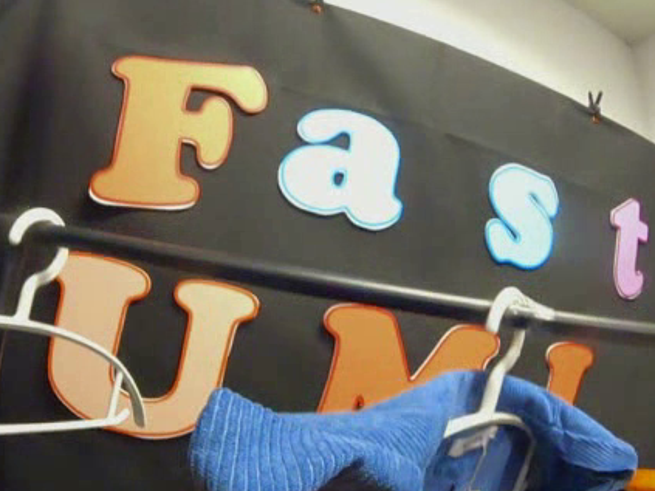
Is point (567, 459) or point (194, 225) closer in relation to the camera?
point (567, 459)

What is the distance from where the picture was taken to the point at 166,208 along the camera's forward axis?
76.1 centimetres

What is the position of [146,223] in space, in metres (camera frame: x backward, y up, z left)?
(-0.749, 0.040, 0.287)

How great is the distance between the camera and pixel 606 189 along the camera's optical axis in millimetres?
1116

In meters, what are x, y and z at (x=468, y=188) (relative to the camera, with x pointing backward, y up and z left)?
(-0.961, 0.129, -0.285)

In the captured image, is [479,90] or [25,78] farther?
[479,90]

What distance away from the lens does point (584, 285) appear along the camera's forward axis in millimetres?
1017

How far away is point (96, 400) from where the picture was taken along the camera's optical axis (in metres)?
0.687

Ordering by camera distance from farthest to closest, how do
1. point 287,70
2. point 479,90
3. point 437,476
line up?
1. point 479,90
2. point 287,70
3. point 437,476

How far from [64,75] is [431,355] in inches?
34.57

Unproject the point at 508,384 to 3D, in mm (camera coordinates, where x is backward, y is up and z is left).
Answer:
(-310, -105, -126)

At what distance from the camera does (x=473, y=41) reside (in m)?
1.203

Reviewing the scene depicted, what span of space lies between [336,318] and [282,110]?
1.417ft

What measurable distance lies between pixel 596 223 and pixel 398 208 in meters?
0.551

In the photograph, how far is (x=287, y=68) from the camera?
899mm

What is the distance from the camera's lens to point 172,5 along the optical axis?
85.0cm

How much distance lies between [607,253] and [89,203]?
1.121 m

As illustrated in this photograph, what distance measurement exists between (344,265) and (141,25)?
2.112 feet

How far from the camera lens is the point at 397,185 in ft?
2.996

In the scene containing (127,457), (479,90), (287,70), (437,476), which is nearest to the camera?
(437,476)

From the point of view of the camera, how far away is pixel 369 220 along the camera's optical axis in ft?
2.877

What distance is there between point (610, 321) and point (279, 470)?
28.5cm

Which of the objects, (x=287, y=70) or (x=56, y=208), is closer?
(x=56, y=208)
